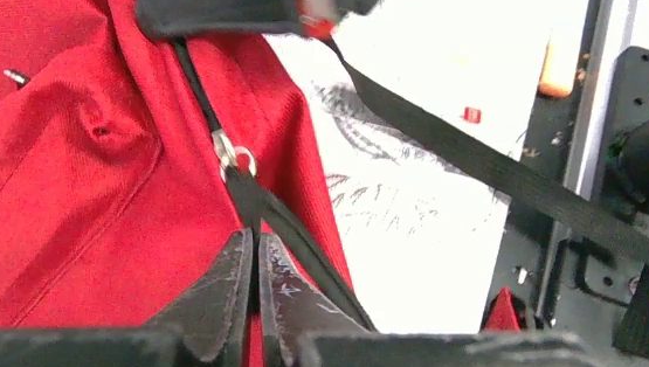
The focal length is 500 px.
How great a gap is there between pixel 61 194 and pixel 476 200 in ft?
0.89

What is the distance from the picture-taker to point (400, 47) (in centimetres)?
40.5

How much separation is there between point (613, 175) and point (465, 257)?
11.9 centimetres

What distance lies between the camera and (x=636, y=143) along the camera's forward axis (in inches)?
14.07

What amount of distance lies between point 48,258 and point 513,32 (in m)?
0.38

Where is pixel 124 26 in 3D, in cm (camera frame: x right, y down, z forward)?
(-7.8, -6.1, 18.7)

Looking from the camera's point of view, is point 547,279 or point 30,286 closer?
point 30,286

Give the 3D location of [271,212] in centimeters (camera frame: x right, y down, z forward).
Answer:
(-1.8, 1.0, 16.8)

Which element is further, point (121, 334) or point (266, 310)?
point (266, 310)

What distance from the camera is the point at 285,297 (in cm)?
9.3

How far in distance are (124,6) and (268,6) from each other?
2.88 inches

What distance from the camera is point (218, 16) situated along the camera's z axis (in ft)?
0.53

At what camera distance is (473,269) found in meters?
0.35

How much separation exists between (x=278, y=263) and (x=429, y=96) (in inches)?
12.02

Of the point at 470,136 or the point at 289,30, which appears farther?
the point at 470,136

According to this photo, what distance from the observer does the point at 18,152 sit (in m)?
0.22

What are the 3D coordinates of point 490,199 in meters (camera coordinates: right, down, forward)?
(0.115, 0.011, 0.369)

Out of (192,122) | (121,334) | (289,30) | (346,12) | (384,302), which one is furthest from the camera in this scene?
(384,302)

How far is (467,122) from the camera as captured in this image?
38.7 cm

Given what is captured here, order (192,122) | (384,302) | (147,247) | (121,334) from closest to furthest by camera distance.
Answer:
(121,334) < (192,122) < (147,247) < (384,302)

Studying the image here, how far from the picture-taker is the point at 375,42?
404 millimetres

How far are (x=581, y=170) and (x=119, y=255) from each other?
0.33m

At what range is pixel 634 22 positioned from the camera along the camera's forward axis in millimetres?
430
